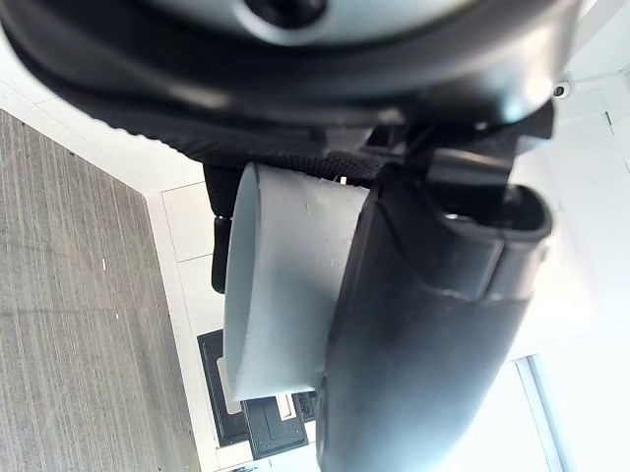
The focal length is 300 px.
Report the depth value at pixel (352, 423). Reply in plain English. 2.8 in or so.
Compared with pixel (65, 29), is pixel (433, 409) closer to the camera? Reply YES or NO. NO
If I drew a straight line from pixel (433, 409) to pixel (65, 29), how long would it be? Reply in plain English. approx 3.6 in
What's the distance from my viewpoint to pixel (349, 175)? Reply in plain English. Roughly 4.2 in.
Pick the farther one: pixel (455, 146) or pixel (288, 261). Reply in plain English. Pixel (288, 261), I'd say.
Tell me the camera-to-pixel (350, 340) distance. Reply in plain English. Roughly 2.7 in.
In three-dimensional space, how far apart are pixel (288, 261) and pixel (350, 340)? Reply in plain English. That's roughly 1.2 in.
